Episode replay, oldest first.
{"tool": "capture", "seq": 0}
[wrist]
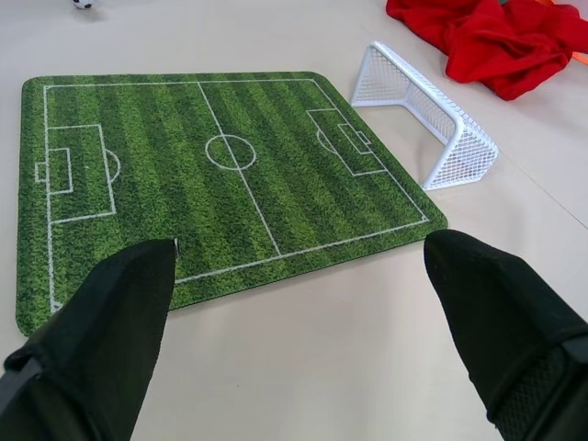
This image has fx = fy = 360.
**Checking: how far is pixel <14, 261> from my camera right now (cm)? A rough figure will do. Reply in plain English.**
Pixel <14, 261> sits about 16 cm away.

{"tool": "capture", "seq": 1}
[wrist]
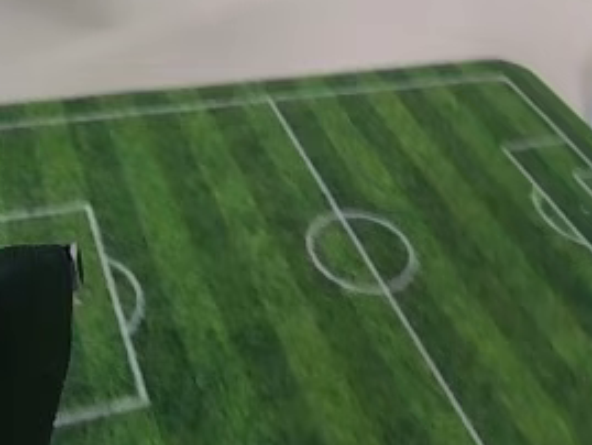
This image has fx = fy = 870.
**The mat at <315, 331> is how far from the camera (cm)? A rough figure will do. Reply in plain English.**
The depth is 24 cm.

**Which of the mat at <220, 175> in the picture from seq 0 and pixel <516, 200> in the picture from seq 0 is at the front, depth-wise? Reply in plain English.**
That would be the mat at <220, 175> in the picture from seq 0.

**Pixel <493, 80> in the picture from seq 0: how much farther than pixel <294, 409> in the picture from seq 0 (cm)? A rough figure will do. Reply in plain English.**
by 25 cm

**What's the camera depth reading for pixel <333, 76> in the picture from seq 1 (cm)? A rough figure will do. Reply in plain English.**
Estimated at 35 cm.

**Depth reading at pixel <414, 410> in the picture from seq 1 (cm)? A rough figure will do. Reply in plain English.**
Roughly 22 cm.

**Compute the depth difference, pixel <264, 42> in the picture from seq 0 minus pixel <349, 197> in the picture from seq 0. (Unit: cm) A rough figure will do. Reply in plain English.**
It's 13 cm farther away.

